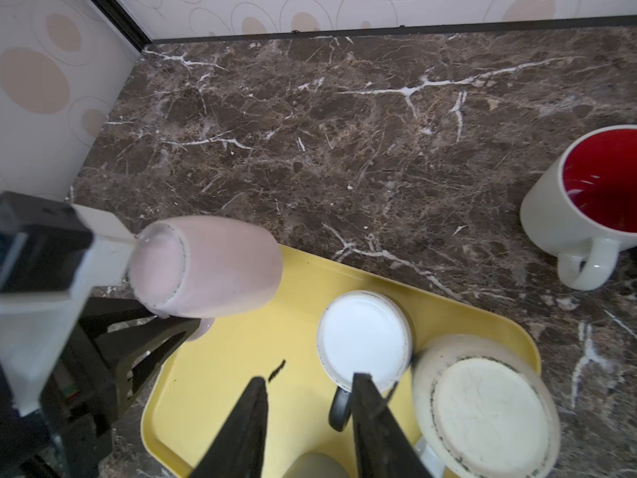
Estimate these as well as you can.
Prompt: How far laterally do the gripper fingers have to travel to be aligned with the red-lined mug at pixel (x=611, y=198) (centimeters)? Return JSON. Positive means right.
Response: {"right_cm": 28.9}

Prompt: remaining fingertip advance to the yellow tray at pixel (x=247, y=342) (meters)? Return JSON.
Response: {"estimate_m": 0.180}

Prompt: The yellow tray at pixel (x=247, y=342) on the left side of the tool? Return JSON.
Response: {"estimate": true}

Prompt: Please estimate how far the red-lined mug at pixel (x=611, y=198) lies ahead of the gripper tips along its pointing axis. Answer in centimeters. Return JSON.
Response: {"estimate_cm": 17.7}

